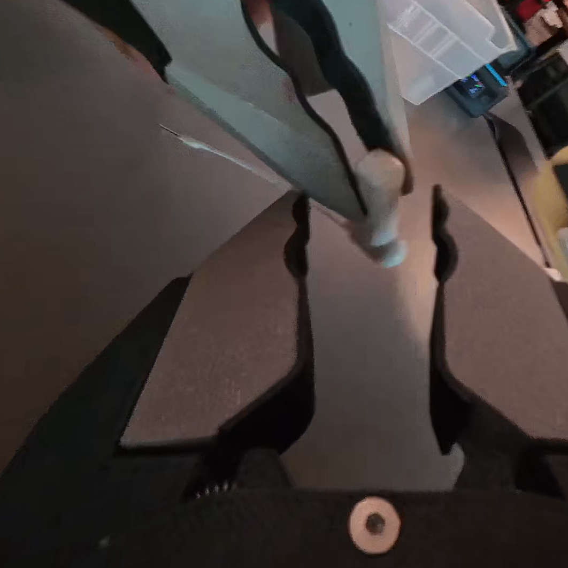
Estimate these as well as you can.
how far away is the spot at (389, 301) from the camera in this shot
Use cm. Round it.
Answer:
27
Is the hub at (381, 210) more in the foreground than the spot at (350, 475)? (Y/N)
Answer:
Y
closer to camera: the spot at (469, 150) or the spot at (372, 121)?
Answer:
spot at (372, 121)
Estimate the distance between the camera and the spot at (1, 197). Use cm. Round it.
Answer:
17
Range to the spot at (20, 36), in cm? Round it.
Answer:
20
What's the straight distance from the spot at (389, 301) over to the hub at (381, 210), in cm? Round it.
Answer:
15
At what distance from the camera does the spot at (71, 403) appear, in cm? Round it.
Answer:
8
